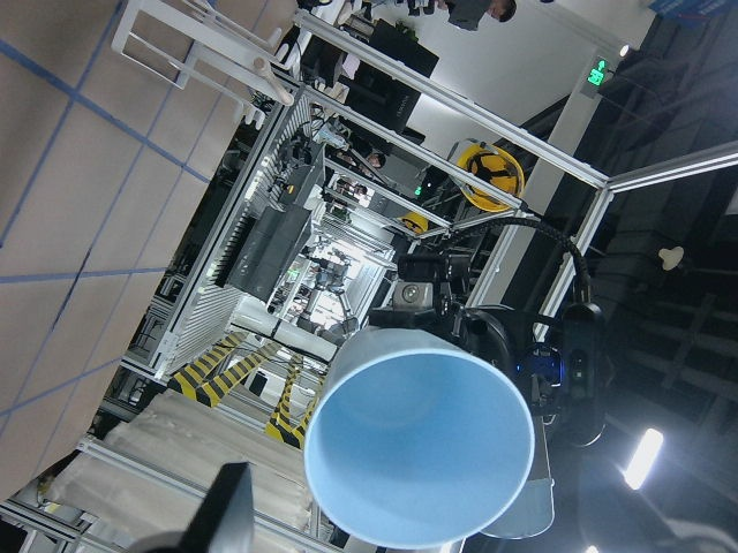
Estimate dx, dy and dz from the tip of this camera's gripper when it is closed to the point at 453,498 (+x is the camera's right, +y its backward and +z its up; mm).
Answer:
(29, -109, -53)

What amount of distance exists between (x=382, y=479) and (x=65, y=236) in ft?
2.184

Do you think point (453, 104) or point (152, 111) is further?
point (453, 104)

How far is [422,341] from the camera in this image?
254 millimetres

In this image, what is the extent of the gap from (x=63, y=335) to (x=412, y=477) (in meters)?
0.844

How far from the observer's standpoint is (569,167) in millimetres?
1416

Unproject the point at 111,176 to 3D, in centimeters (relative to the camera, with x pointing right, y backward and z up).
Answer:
(-38.9, -79.7, 15.2)

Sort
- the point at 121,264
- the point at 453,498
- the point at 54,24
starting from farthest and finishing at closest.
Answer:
the point at 121,264
the point at 54,24
the point at 453,498

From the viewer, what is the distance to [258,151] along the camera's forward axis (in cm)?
179.6

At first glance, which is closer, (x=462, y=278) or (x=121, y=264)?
(x=462, y=278)

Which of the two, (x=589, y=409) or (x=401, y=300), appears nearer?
(x=401, y=300)

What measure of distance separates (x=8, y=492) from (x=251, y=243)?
1222mm

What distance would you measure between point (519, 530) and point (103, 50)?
668mm

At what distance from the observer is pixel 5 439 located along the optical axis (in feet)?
2.911

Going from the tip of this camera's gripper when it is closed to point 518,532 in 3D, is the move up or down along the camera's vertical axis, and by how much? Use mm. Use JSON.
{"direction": "down", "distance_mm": 151}

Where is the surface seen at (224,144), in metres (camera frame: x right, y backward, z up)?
(-0.352, -1.274, 0.320)

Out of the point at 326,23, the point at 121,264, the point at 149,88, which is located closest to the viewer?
the point at 149,88

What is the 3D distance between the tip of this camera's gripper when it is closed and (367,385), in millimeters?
143

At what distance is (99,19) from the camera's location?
1.923 ft

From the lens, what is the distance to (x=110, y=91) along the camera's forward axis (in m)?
0.678

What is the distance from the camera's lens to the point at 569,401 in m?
0.347

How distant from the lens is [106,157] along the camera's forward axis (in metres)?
0.756

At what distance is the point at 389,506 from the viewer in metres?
0.270

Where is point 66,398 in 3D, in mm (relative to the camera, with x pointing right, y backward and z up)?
(-618, -1079, -242)

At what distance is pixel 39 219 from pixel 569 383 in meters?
0.647

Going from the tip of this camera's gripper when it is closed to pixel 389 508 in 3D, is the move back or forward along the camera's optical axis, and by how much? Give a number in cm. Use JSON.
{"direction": "forward", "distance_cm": 10.8}
